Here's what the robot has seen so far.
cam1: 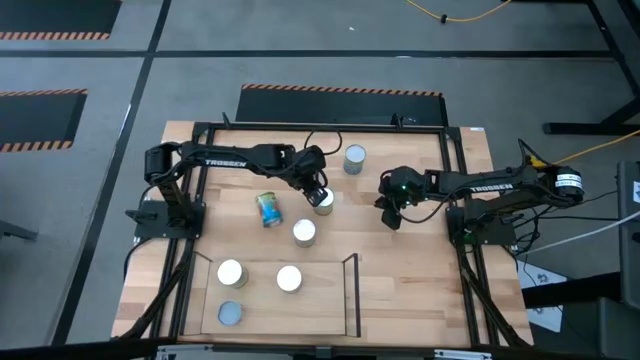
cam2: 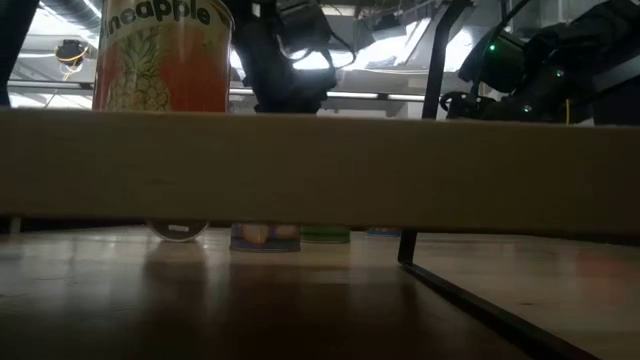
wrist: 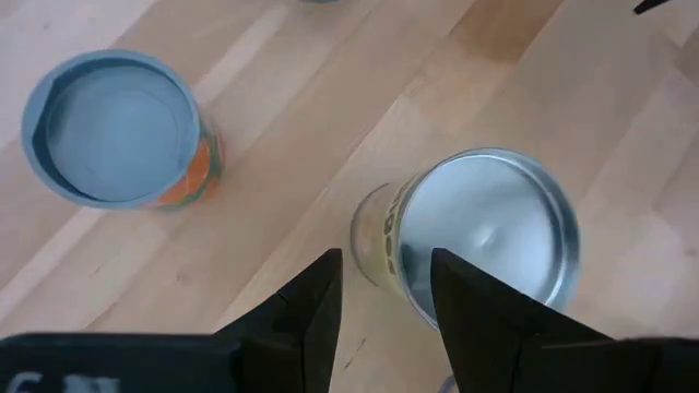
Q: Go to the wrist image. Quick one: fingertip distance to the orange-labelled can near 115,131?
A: 4.8 inches.
